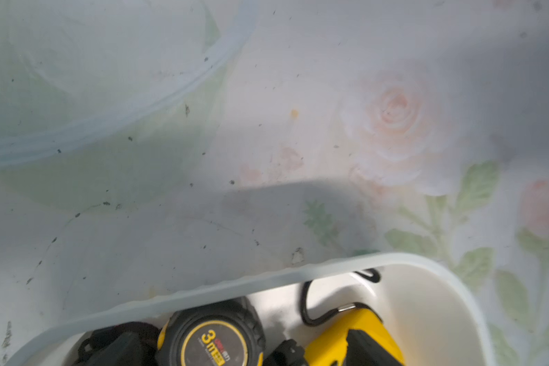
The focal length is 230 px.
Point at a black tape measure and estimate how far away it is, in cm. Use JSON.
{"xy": [211, 343], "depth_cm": 13.2}
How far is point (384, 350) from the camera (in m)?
0.078
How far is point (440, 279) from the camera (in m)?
0.121
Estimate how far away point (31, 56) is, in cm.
16.7
